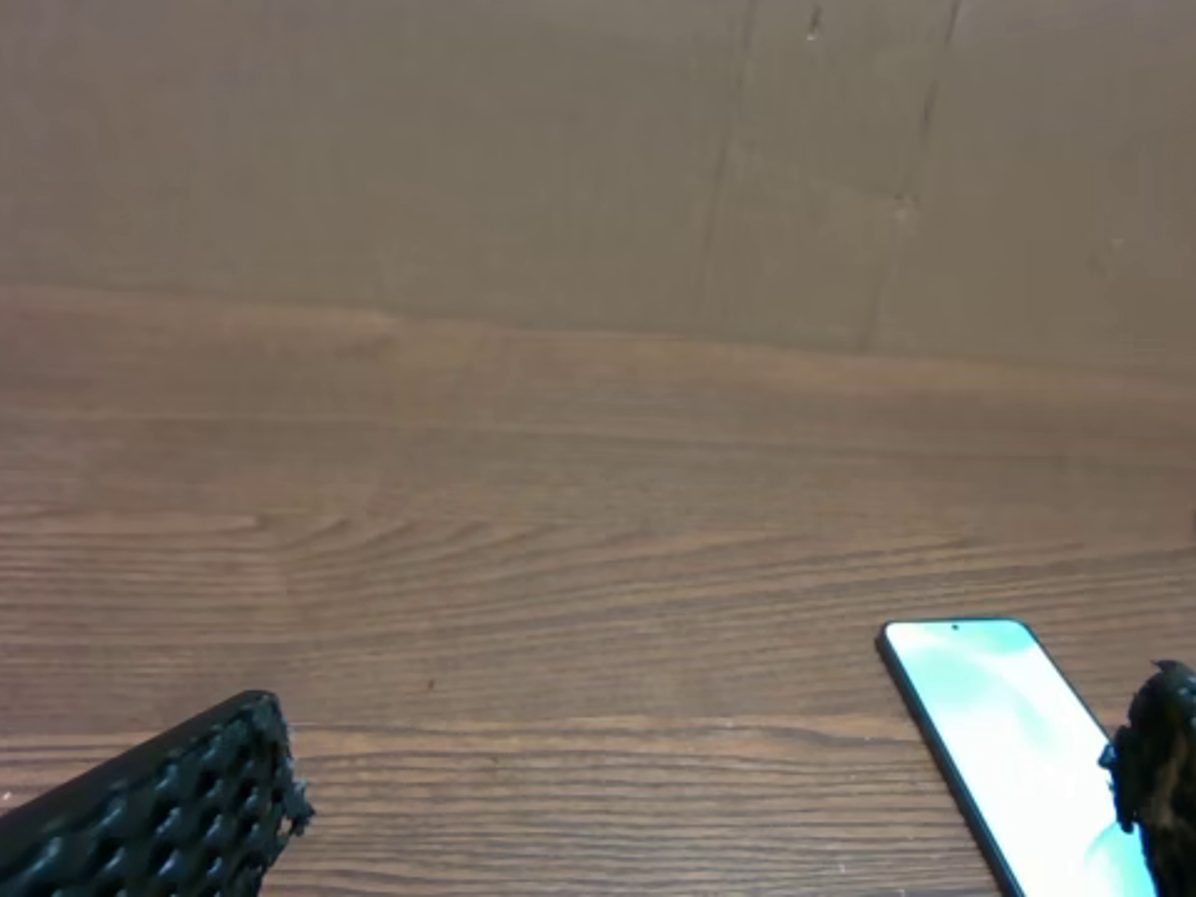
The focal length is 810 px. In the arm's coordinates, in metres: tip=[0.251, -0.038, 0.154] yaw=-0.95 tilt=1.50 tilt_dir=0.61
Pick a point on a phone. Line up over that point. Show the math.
Phone: at (1015, 736)
Spot straight below the gripper: below the picture
Gap right in the picture ≈ 0.162 m
Gap up in the picture ≈ 0.155 m
Picture right, in the arm's axes = (cos(yaw), sin(yaw)) = (cos(-0.95), sin(-0.95)) = (0.582, -0.813)
Picture up, in the arm's axes = (-sin(yaw), cos(yaw)) = (0.813, 0.582)
Move = gap right × picture right + gap up × picture up = 0.162 × (0.582, -0.813) + 0.155 × (0.813, 0.582) = (0.220, -0.041) m
Goal = tip + move = (0.251, -0.038) + (0.220, -0.041) = (0.471, -0.079) m
Length of the move = √(0.220² + (-0.041)²) = 0.224 m
Lined up before moving (within 0.02 m)? 0.224 ≥ 0.02, so no
